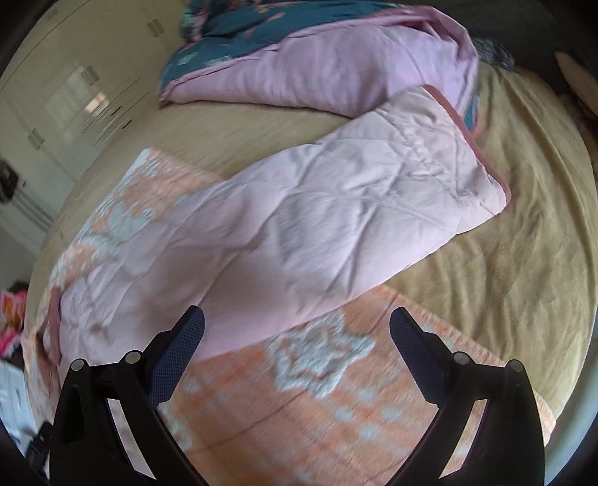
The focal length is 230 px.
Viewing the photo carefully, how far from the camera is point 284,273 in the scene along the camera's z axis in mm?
145

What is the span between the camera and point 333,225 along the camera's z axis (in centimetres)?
15.3

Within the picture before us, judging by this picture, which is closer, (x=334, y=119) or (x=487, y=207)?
(x=487, y=207)

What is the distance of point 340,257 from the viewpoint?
143mm

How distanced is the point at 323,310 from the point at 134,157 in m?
0.693

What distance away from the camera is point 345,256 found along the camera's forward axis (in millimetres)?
142

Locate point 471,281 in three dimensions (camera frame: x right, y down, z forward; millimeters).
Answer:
(123, 25, 127)

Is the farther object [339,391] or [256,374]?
[256,374]

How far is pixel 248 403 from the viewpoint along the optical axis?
0.416 feet

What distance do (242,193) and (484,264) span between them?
20.8cm

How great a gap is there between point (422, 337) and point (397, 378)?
0.056 meters

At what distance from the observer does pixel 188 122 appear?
483 millimetres

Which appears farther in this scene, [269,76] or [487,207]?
[269,76]

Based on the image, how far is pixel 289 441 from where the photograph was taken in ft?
0.347

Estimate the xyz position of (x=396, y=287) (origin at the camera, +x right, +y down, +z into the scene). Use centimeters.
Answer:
(6.6, 2.8, 14.2)

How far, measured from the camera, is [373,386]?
11.2cm

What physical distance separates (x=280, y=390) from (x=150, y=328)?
0.104 metres

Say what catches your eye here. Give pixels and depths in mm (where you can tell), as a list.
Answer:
- blanket (336,403): 113 mm
- beige bed sheet (504,280)
